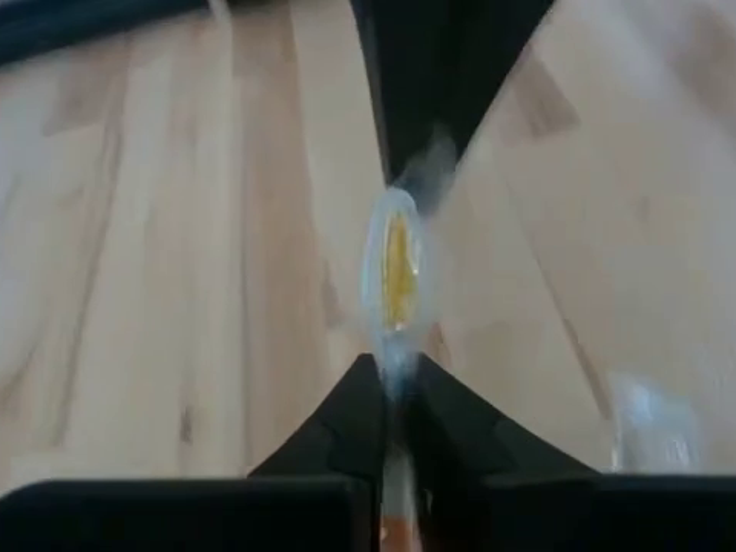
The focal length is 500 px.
1. Pixel column 713, row 210 is how far from the camera?
19.6 centimeters
2. Report the depth value at pixel column 646, row 29.
26.2 centimeters
3. Can you tell how far pixel column 22, row 382 is from the camera?
20.8 centimeters
4. Is pixel column 627, row 364 more remote from the camera than pixel column 184, row 299?
no
5. Judging from the image, how far is pixel column 423, row 350 from pixel column 192, row 408?
9.1 centimeters
6. Does the gap between the lens and pixel column 423, row 350 exceed 12 centimeters?
yes
7. How far is pixel column 192, row 408 from me, looking through this camera?
18.8 centimeters
